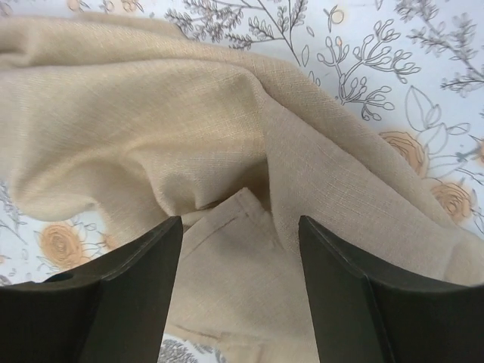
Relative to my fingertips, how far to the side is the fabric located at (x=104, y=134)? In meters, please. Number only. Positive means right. -0.08
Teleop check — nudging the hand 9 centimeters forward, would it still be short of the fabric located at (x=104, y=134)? no
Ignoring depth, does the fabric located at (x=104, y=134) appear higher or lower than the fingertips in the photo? higher
